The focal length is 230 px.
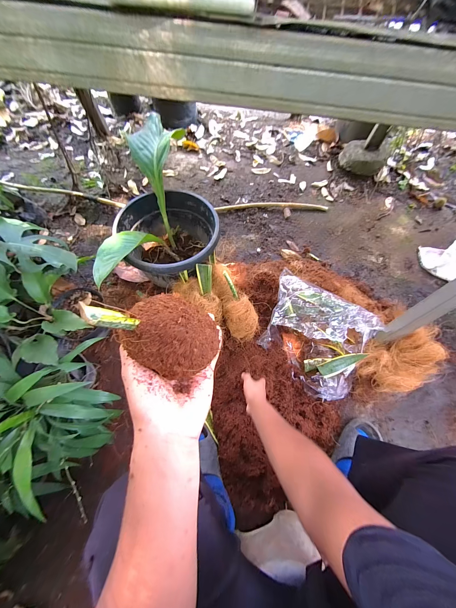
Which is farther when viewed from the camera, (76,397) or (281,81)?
(76,397)

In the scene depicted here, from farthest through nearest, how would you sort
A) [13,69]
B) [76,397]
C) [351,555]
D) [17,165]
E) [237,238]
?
[17,165], [237,238], [76,397], [13,69], [351,555]

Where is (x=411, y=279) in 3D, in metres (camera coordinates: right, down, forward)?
(0.795, -0.107, 0.994)

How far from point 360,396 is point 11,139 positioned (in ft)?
6.990

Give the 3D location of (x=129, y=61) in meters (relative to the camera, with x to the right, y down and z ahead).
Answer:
(-0.131, -0.321, 0.303)

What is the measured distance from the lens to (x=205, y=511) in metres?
0.303

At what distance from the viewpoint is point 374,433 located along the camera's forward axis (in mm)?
690

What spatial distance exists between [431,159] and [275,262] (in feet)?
4.042

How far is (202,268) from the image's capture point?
698 mm

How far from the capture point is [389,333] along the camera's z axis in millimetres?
735

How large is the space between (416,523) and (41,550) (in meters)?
0.859

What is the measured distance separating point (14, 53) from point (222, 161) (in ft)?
3.533

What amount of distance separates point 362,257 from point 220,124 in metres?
1.164

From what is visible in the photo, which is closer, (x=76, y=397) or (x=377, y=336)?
(x=76, y=397)

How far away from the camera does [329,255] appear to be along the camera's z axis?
102.1 centimetres

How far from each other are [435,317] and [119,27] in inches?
34.47

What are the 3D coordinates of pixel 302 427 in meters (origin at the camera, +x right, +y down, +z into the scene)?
(0.224, 0.375, 0.693)

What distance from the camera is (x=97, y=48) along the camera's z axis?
0.976 feet

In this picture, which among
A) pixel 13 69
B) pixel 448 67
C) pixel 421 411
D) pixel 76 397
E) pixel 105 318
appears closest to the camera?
pixel 105 318

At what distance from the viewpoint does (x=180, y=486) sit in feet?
0.691

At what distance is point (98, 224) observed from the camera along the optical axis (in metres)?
1.039

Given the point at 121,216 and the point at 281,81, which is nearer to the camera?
the point at 281,81

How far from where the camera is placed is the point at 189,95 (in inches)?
12.75
